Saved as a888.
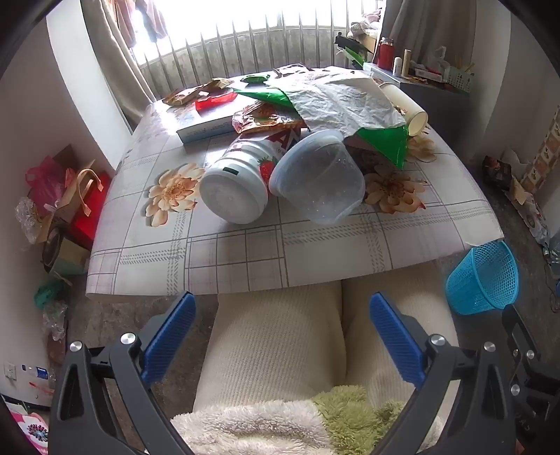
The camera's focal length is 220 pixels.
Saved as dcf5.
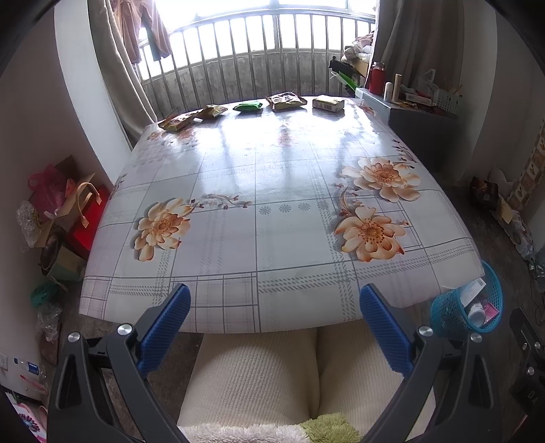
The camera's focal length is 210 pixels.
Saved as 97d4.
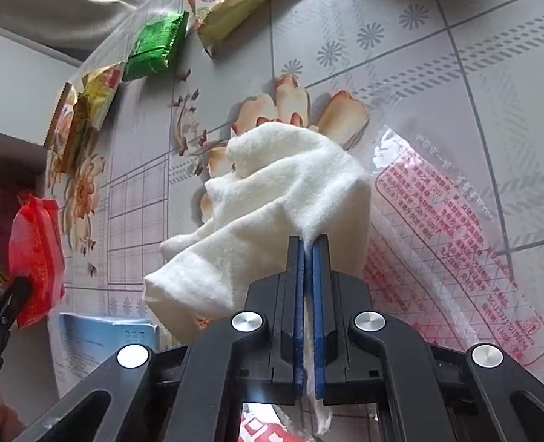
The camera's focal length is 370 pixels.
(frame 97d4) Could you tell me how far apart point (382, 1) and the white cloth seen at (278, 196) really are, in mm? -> 112mm.
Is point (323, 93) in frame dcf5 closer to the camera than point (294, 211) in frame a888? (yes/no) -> No.
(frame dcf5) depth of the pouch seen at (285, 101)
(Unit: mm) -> 485mm.
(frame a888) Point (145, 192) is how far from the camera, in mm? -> 265mm.
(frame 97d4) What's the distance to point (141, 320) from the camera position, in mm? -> 254mm.
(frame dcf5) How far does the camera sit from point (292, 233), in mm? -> 237mm.
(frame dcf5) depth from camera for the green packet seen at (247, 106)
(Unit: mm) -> 487mm.
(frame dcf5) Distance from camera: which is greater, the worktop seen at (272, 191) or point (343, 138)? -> Point (343, 138).
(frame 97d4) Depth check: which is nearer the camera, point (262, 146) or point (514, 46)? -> Point (514, 46).
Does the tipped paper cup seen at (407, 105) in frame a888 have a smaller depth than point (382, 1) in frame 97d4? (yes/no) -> No.
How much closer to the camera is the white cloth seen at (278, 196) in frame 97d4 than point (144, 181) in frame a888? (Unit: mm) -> 133mm.
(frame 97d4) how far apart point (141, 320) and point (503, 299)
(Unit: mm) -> 229mm.
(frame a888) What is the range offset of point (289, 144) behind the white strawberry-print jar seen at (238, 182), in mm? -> 52mm.
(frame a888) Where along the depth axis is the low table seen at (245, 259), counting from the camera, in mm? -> 197mm.
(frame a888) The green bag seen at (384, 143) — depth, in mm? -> 201mm.
